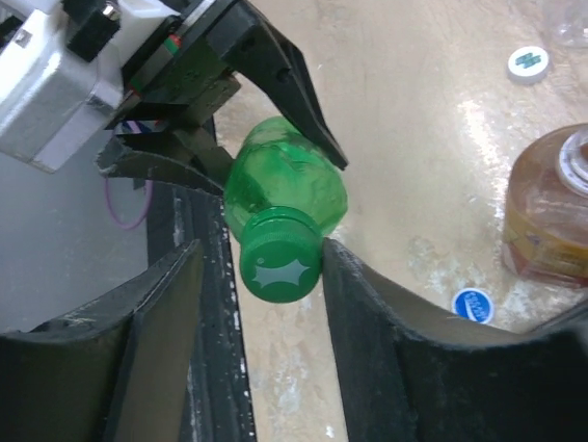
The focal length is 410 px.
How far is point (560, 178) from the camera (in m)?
0.17
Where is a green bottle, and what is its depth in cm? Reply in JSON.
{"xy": [287, 198], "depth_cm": 17.3}
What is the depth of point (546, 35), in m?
0.35
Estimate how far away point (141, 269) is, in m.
0.48
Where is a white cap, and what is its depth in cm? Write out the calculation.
Position in the image: (529, 62)
Edge pixels: (529, 46), (529, 83)
Size in pixels = 83 - 46 = 37 px
Real size ≈ 3.2 cm
Distance from the camera = focal length · real size / size in pixels = 410 · 3.2 / 37 = 35.5 cm
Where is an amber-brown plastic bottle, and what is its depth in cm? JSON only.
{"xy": [544, 236], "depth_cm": 19.7}
